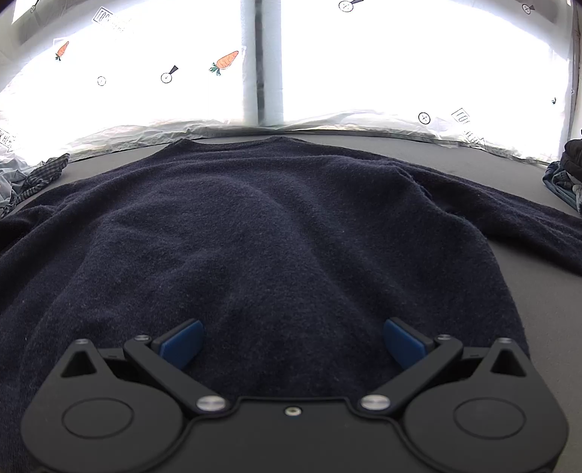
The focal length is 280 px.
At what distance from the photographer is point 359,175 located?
264 mm

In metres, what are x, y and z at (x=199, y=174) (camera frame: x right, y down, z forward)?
(-0.121, -0.083, 0.352)

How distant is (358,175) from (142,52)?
0.566 m

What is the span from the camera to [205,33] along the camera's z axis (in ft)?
1.460

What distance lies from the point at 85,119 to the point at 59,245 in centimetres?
55.1

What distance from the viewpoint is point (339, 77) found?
0.495 metres

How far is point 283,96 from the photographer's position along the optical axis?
1.708 feet

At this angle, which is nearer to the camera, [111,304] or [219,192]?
[111,304]

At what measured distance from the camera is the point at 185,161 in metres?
0.393

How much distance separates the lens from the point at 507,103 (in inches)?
18.47

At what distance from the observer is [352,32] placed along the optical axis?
0.435m

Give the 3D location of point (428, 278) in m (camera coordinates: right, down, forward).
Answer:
(0.094, 0.028, 0.175)

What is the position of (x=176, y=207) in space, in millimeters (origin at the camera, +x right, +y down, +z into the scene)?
(-115, -30, 264)

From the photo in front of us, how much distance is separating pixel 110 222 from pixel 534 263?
1.362 ft

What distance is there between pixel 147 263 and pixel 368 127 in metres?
0.513

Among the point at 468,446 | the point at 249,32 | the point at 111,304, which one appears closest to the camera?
the point at 468,446

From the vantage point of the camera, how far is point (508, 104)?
1.538 ft

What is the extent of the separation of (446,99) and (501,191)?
30.8cm

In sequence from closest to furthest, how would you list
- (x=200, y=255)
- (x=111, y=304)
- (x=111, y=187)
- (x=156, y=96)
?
(x=111, y=304) → (x=200, y=255) → (x=111, y=187) → (x=156, y=96)

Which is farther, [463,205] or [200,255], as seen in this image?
[463,205]

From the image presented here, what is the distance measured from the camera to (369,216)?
0.234 meters

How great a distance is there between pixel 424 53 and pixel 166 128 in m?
0.594

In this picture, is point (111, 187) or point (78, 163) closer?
point (111, 187)
